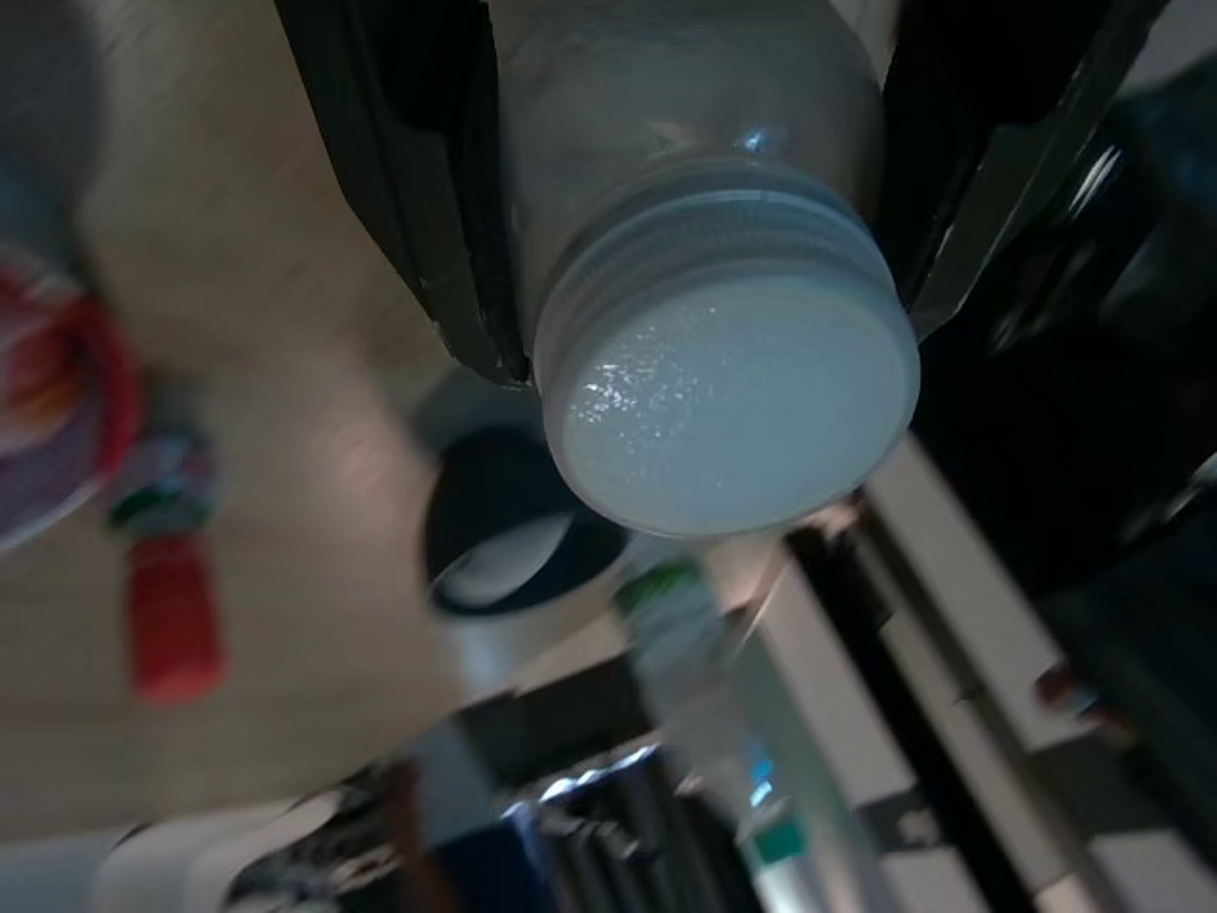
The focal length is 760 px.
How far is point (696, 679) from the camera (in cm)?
43.9
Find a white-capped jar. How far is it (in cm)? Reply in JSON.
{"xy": [715, 328], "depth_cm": 6.5}
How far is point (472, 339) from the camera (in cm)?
8.3
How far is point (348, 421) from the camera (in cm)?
31.3
